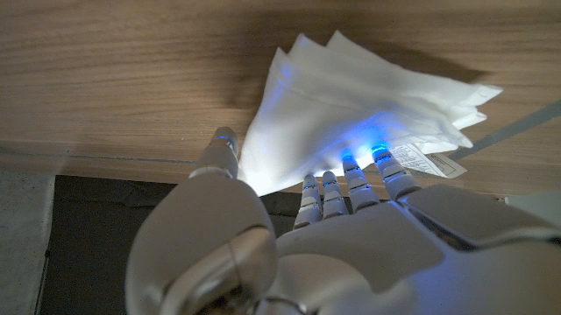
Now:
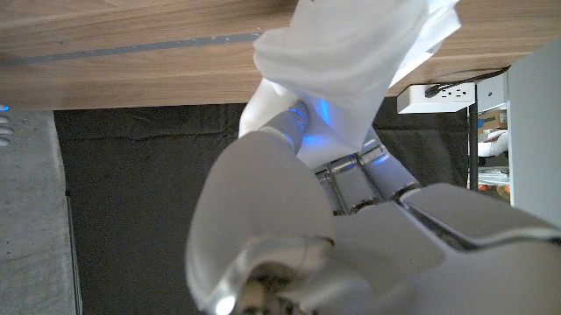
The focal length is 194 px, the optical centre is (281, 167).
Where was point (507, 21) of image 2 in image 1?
[484, 182]
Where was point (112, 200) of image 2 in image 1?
[92, 268]
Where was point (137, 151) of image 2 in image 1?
[128, 218]
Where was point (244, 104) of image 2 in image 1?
hidden
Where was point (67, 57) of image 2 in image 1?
[73, 156]
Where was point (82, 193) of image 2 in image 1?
[63, 256]
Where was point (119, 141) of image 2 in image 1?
[113, 206]
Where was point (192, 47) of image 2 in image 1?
[189, 163]
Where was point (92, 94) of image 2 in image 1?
[94, 171]
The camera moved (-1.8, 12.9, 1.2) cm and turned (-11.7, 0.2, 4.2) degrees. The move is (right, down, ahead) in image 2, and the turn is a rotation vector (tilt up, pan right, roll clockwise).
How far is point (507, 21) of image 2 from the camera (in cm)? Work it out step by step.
In image 1: (484, 182)
Lens distortion: small, but non-square pixels can throw off triangulation
Estimated depth ≈ 27.5 cm
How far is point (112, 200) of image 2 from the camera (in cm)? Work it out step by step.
In image 1: (92, 268)
Lens distortion: small, but non-square pixels can throw off triangulation
Estimated depth ≈ 81.7 cm
